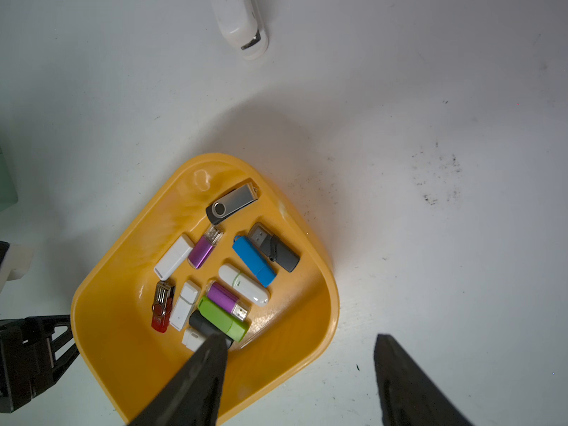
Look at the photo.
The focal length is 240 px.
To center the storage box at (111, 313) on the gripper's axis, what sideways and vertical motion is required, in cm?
19.7 left / 11.8 down
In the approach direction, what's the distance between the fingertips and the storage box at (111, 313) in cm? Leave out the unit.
12.0
